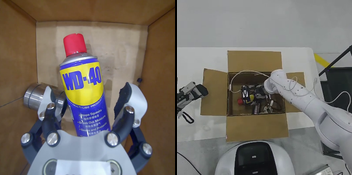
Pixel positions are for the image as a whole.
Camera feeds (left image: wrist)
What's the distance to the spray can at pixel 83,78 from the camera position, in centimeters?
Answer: I'd say 10.2 cm.
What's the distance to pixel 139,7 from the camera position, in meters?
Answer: 0.094 m or so.
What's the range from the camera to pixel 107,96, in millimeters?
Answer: Estimated at 173 mm.
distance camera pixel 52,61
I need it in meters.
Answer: The depth is 0.159 m.
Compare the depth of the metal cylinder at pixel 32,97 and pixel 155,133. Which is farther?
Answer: I think the metal cylinder at pixel 32,97.
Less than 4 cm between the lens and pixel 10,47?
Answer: no
